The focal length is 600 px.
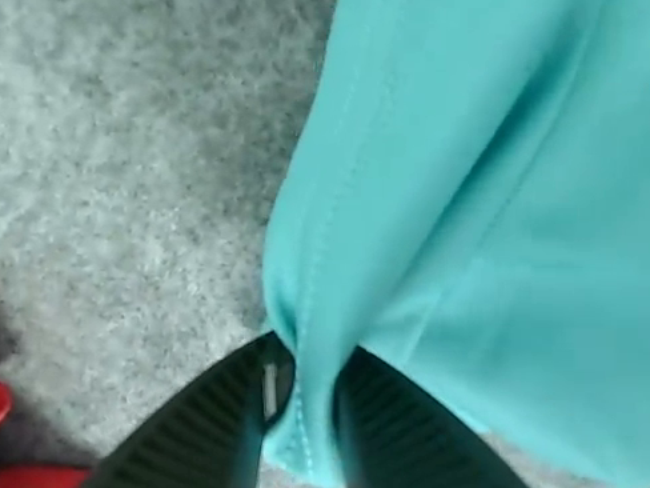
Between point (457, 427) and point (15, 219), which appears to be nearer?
point (457, 427)

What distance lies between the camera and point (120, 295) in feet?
0.484

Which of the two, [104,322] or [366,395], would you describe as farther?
[104,322]

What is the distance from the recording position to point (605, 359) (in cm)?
14.2

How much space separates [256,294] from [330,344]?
2.8 cm

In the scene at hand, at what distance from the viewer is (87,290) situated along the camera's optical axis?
14.7 centimetres

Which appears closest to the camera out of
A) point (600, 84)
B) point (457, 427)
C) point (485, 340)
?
point (457, 427)

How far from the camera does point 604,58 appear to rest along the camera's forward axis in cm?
11.9

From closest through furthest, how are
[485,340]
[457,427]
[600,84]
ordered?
[457,427] → [600,84] → [485,340]

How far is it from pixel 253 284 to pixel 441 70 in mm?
67

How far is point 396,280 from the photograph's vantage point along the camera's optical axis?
0.134 metres

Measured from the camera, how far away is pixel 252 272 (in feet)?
0.480

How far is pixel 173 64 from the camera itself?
0.127 metres

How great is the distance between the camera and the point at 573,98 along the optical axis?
121 millimetres

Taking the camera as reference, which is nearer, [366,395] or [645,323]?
[366,395]

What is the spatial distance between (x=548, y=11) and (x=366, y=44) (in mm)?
35

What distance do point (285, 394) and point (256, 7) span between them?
0.260 ft

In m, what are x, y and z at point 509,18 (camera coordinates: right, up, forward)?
(0.035, 0.043, 0.113)

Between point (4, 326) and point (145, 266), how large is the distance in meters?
0.039

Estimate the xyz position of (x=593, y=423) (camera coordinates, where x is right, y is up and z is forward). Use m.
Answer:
(0.066, -0.044, 0.148)

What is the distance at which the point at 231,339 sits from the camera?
0.154 m

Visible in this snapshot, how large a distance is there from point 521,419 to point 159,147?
108 millimetres

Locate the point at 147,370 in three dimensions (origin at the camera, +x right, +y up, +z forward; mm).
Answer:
(-46, -33, 157)
